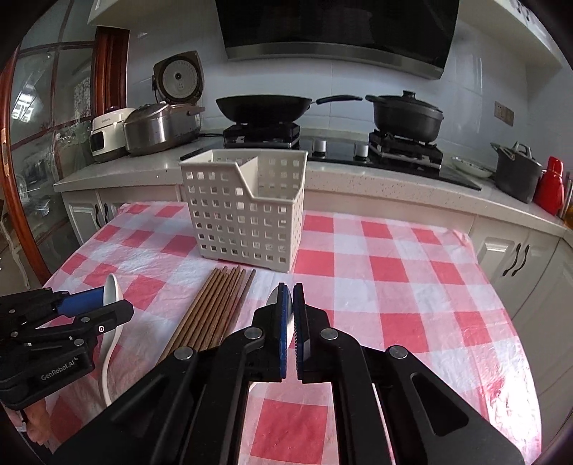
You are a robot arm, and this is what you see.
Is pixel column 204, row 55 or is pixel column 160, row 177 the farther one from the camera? pixel column 204, row 55
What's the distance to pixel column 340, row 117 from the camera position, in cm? roughly 85 cm
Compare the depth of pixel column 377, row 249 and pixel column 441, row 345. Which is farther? pixel column 377, row 249
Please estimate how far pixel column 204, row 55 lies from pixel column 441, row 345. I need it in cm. roughly 128 cm
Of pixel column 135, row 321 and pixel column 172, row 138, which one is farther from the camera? pixel column 172, row 138
